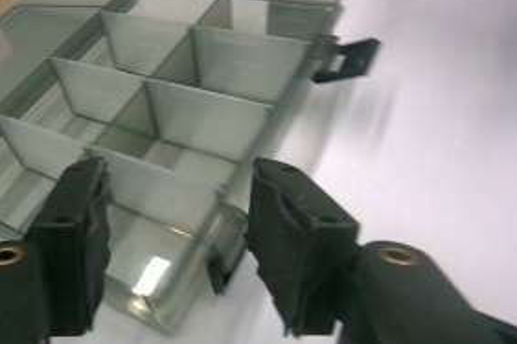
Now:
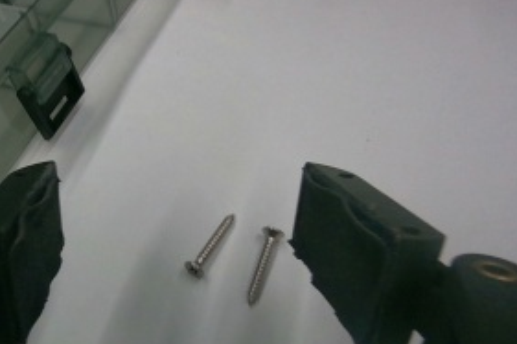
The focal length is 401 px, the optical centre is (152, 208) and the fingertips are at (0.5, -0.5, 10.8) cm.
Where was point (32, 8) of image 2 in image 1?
[224, 186]
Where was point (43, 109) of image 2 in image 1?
[223, 270]
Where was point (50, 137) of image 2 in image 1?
[220, 290]
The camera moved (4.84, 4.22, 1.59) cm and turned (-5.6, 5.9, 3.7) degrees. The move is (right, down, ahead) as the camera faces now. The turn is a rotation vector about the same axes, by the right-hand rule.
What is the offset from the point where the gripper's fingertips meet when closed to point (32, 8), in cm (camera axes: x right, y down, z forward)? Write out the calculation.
In image 1: (224, 186)
Lens distortion: small
With the camera's turn undone = (224, 186) rotated by (5.6, -5.9, -3.7) degrees = (180, 144)
Shift in x = 180 - 32 = 148 px
Pixels from centre = 180 - 152 = 28 px
Depth = (focal length · move right - pixels from centre · move ahead) / shift = (401 · 4.84 - 28 · 1.59) / 148 = (1940.84 - 44.52) / 148 = 1896.32 / 148 = 12.8 cm
Right of the camera = (x - centre x) · depth / focal length = (32 - 152) · 12.8 / 401 = -3.8 cm
Down from the camera = (y - centre y) · depth / focal length = (8 - 208) · 12.8 / 401 = -6.4 cm
From the fingertips = (right, down, depth) - fingertips = (-3.8, -6.4, 12.8) - (0.5, -0.5, 10.8) = (-4.3, -5.9, 2.0) cm
Is that point where the fingertips would close? no
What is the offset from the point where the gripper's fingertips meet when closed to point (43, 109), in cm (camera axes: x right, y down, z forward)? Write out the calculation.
In image 1: (223, 270)
Lens distortion: small
With the camera's turn undone = (223, 270) rotated by (5.6, -5.9, -3.7) degrees = (183, 227)
Shift in x = 183 - 43 = 140 px
Pixels from centre = 183 - 152 = 31 px
Depth = (focal length · move right - pixels from centre · move ahead) / shift = (401 · 4.84 - 31 · 1.59) / 140 = (1940.84 - 49.29) / 140 = 1891.55 / 140 = 13.5 cm
Right of the camera = (x - centre x) · depth / focal length = (43 - 152) · 13.5 / 401 = -3.7 cm
Down from the camera = (y - centre y) · depth / focal length = (109 - 208) · 13.5 / 401 = -3.3 cm
From the fingertips = (right, down, depth) - fingertips = (-3.7, -3.3, 13.5) - (0.5, -0.5, 10.8) = (-4.2, -2.8, 2.7) cm
Is that point where the fingertips would close? no
